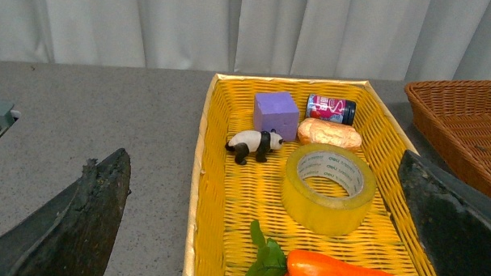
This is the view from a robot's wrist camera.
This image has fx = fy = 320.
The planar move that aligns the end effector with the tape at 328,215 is 10 cm to the right and 23 cm down.
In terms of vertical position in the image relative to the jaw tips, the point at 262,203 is further down.
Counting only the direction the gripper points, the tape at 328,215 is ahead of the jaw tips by 17 cm.
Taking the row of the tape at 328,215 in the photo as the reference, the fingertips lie above it.
